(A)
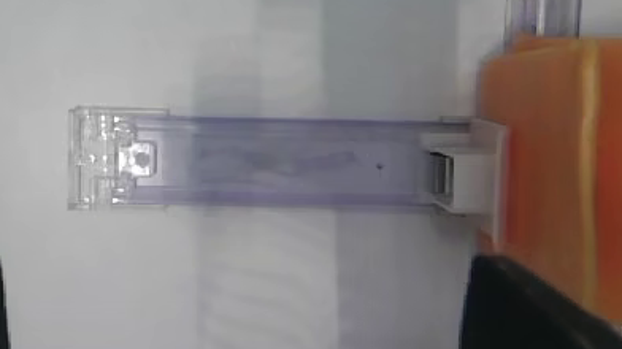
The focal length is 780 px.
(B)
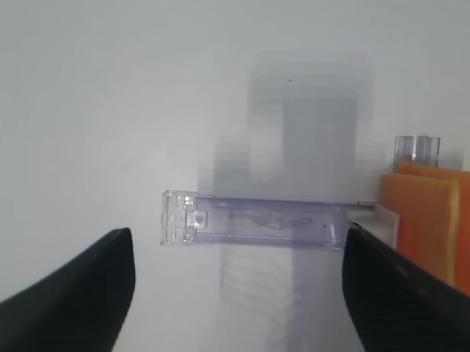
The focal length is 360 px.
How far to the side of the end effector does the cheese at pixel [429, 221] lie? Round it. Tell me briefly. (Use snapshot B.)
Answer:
Best guess: 10 cm to the right.
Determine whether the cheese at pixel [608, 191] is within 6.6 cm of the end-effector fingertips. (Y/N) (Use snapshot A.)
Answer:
N.
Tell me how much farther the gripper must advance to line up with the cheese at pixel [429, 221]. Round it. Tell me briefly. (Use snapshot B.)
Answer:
Something like 6 cm.
